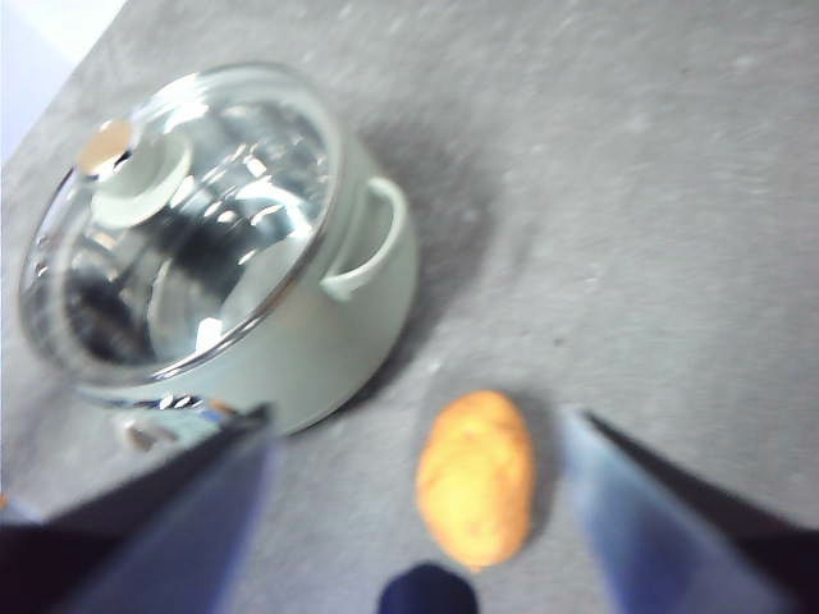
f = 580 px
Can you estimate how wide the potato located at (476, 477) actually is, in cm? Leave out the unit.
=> 6.6
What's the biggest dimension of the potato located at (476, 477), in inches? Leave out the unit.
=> 3.8
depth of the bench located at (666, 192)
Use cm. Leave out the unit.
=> 40.2
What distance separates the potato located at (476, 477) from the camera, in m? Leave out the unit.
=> 0.306
